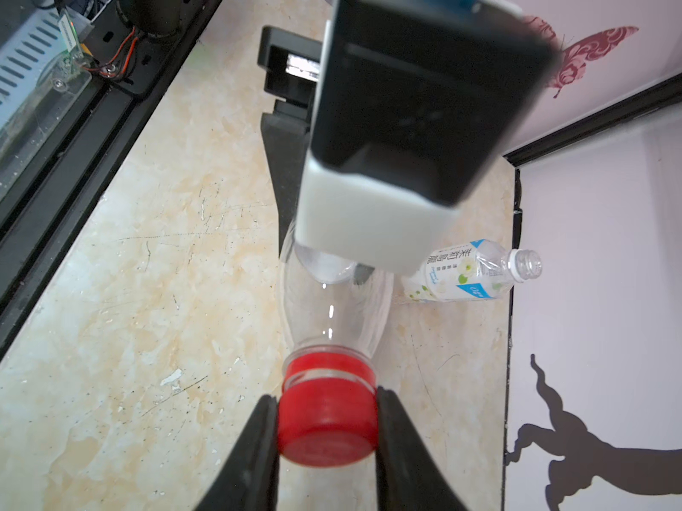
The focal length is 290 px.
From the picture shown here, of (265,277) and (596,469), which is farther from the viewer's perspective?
(596,469)

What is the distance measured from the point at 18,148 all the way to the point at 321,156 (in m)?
0.38

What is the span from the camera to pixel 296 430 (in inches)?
3.15

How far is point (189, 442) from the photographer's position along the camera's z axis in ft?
0.96

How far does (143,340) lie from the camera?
284 millimetres

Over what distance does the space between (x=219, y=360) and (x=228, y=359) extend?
0.01m

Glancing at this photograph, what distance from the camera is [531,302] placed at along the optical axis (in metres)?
0.64

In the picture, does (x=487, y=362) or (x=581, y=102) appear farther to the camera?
(x=581, y=102)

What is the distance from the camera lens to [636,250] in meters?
0.54

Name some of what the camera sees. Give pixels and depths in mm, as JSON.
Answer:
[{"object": "red cap", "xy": [327, 424], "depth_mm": 80}]

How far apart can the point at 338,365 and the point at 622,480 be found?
62.0 centimetres

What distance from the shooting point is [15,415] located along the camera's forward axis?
0.23 metres

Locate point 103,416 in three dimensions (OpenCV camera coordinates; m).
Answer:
(-0.224, 0.141, 0.260)

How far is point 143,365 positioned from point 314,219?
12.47 inches

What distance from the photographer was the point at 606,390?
0.51 metres

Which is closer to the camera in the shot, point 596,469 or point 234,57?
point 234,57

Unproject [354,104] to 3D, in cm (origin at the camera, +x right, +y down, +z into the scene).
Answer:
(0.2, -2.1, 4.2)

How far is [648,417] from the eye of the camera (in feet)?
1.52
